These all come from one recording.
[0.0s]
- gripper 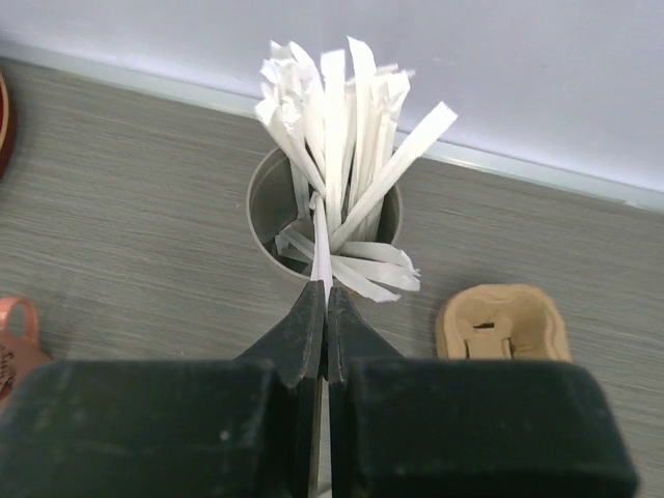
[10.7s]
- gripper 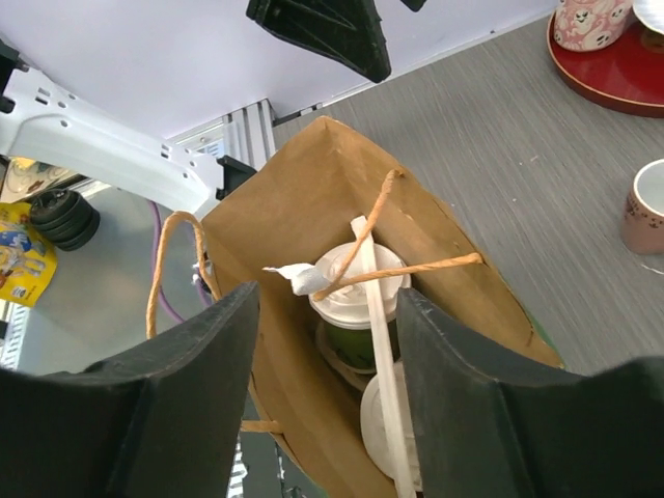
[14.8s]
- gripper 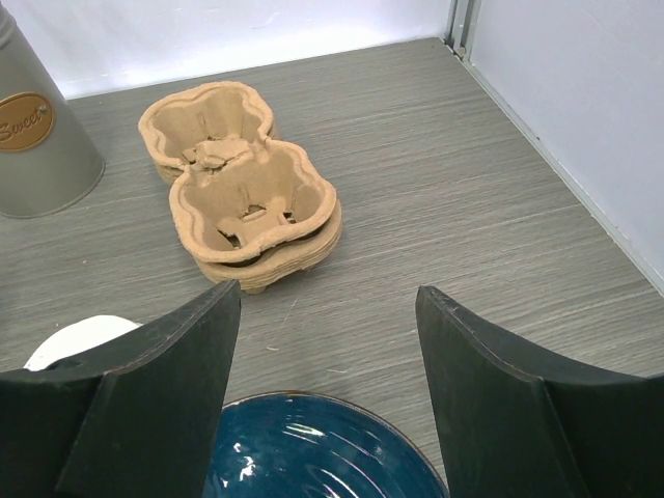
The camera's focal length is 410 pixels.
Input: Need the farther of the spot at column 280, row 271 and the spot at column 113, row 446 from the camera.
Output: spot at column 280, row 271
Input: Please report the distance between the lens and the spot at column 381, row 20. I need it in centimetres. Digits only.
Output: 54.1
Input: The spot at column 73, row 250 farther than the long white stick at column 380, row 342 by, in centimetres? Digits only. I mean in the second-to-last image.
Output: 40.9
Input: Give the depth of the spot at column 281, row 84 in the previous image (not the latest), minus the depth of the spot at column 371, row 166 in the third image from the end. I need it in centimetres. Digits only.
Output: 48.7
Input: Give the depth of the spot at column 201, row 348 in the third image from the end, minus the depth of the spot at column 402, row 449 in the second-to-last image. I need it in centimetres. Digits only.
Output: 14.9
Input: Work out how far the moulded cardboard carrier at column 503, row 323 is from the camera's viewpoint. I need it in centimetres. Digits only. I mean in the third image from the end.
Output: 38.1
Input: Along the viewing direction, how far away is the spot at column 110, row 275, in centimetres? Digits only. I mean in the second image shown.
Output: 64.1
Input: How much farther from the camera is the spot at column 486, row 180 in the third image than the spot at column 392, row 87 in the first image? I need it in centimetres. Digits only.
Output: 15.1
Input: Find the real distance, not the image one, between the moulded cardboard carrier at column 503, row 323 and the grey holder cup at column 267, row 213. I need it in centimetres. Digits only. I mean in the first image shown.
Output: 24.6
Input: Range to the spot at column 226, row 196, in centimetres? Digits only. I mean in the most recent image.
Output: 30.7
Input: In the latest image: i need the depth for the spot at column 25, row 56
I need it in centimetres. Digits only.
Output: 30.7
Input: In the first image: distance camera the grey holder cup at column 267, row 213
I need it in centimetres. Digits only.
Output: 29.2
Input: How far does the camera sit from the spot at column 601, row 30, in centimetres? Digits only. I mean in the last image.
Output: 33.2
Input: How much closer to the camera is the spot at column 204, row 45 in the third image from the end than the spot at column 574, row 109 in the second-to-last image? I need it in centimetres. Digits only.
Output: 10.4
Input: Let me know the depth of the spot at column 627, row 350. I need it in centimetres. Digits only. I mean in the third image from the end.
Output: 40.5
